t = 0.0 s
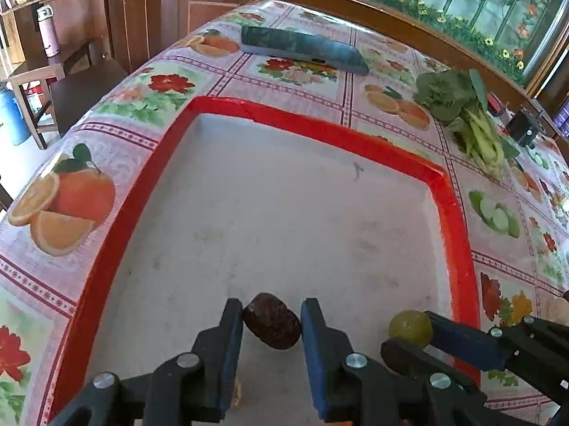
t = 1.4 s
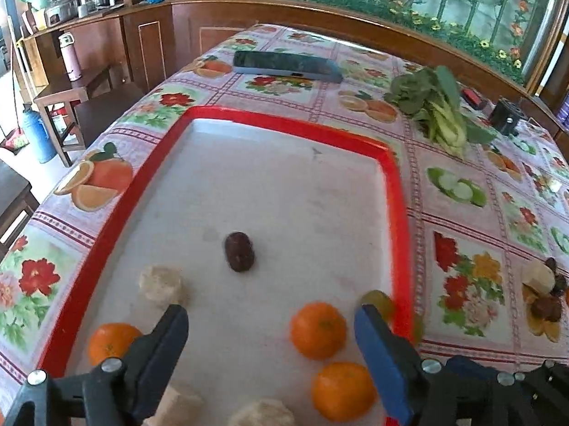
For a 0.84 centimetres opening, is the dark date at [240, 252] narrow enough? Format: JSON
{"result": false}
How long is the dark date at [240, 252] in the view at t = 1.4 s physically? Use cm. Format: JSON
{"result_cm": 2.8}
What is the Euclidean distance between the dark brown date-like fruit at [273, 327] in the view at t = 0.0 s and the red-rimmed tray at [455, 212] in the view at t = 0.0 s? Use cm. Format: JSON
{"result_cm": 15.3}
